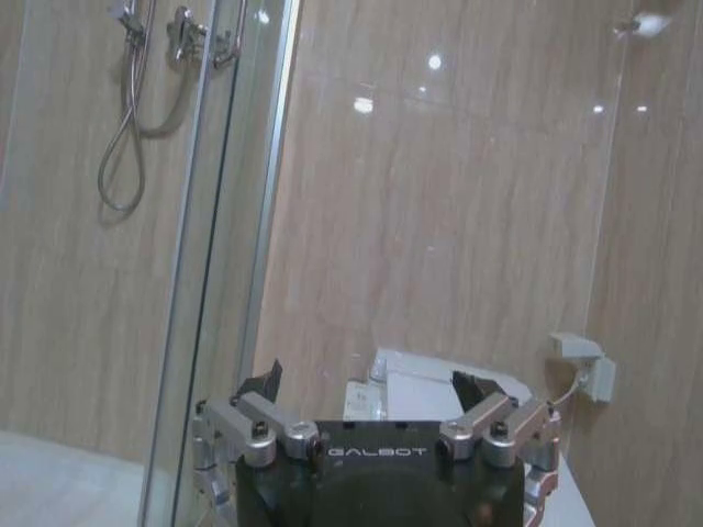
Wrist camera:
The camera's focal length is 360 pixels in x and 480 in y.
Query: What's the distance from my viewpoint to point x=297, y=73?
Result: ~114.3 cm.
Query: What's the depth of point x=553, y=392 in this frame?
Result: ~111.7 cm.
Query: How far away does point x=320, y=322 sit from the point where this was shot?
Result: ~112.8 cm.
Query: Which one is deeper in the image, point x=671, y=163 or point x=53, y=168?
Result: Point x=53, y=168.
